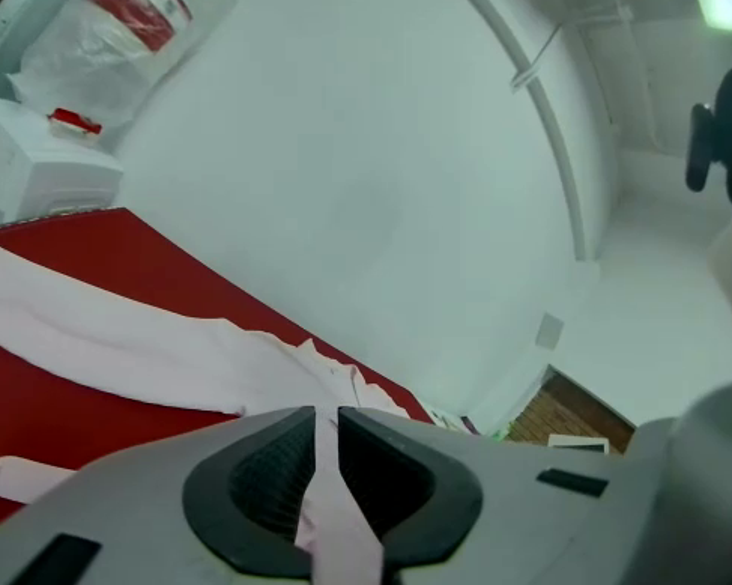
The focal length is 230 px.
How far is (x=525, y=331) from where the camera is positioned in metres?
1.273

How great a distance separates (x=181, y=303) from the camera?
0.940 feet

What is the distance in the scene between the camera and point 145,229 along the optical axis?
0.347 m

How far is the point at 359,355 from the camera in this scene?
0.770 m

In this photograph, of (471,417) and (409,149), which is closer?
(409,149)

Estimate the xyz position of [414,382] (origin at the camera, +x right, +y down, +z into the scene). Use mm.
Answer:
(216, 389, 954)

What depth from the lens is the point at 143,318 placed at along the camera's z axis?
186 mm

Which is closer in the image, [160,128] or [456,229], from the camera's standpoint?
[160,128]

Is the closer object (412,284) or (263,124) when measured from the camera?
(263,124)

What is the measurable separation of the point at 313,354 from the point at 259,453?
1.553 feet

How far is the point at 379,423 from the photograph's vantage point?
0.294 ft

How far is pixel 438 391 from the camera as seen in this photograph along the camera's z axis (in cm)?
106.4

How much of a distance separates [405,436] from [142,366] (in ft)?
0.768

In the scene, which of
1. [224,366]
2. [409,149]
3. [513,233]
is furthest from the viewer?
[513,233]

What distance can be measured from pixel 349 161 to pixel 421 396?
99.9 cm

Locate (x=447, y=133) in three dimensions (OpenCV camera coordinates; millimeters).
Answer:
(267, -493, 626)

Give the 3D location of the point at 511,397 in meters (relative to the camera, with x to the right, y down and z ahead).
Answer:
(0.943, 0.649, 1.279)

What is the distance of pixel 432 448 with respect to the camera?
0.219 ft

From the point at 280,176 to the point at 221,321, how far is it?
368 mm

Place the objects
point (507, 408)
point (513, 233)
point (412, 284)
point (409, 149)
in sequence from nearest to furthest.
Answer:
point (409, 149) → point (412, 284) → point (513, 233) → point (507, 408)

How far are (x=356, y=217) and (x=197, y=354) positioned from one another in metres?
0.503

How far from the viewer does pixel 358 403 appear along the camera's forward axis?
0.487 meters

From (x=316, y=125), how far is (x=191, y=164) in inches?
12.17
